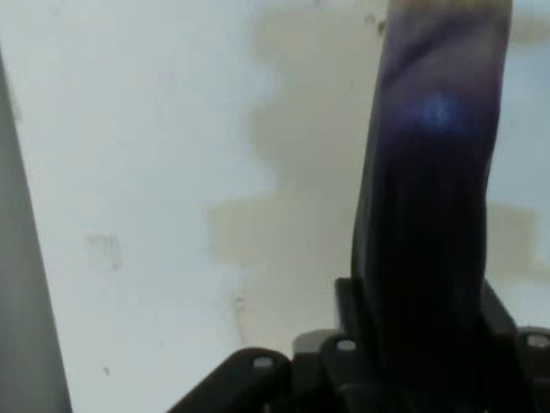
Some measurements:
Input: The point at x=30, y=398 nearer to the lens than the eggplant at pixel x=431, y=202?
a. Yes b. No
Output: b
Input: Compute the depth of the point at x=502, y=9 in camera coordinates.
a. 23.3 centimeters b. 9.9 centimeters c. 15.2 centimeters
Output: c
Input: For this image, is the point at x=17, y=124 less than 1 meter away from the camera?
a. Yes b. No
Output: a
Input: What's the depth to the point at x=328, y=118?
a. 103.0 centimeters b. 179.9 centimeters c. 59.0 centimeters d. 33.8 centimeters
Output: d
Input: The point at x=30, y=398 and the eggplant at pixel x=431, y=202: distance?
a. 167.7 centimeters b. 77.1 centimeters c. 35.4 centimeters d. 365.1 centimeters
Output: c
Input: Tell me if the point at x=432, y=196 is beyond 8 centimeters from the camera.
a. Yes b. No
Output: a
